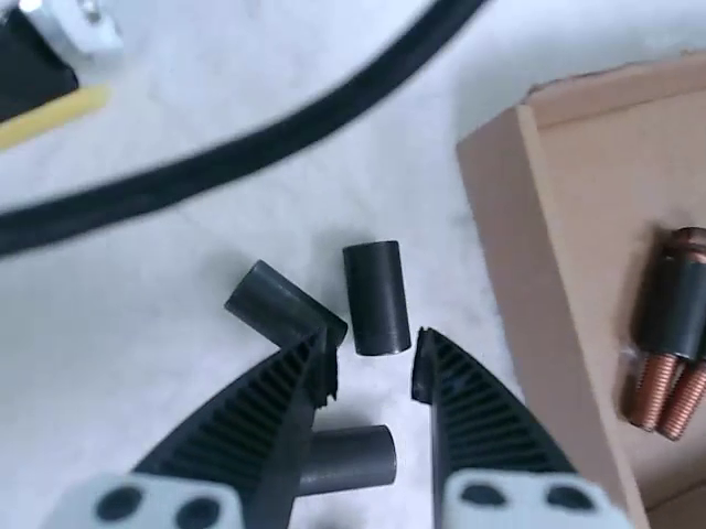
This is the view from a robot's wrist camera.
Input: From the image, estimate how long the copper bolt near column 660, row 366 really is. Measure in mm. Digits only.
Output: 27
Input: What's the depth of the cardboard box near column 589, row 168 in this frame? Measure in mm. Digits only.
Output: 183
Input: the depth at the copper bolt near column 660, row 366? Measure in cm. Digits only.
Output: 17.9
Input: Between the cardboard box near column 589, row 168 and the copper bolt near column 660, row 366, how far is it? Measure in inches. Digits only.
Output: 3.0
